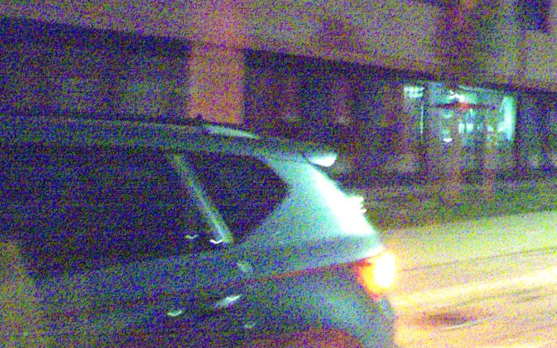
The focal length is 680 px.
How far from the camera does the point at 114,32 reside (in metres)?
14.0

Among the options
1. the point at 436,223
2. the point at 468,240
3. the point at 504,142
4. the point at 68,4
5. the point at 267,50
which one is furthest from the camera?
the point at 504,142

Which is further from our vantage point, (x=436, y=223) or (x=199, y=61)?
(x=199, y=61)

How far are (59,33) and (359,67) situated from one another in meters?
7.05

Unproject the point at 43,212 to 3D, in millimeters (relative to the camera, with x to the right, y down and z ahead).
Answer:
(-710, 111, 2307)

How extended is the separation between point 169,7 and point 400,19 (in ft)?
18.1

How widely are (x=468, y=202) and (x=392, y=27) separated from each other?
15.3ft

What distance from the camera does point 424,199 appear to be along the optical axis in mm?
13230

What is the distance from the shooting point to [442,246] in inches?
332

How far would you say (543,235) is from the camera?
29.9 feet

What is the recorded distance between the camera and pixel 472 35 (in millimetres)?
13203

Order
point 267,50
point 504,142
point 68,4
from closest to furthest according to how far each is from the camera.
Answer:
point 68,4
point 267,50
point 504,142

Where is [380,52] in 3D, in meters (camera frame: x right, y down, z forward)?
(2.32, -2.67, 15.18)

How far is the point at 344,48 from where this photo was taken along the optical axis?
48.9 ft

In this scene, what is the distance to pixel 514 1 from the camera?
17.8 m

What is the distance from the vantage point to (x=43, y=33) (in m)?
13.5

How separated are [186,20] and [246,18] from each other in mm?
1211

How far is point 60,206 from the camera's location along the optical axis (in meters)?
2.26

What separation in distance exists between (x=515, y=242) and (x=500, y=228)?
48.9 inches

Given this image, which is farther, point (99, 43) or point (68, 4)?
point (99, 43)

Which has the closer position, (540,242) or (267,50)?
(540,242)

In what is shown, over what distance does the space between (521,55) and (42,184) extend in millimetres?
17849

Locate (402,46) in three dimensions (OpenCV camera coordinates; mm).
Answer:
(2913, -2889, 15579)
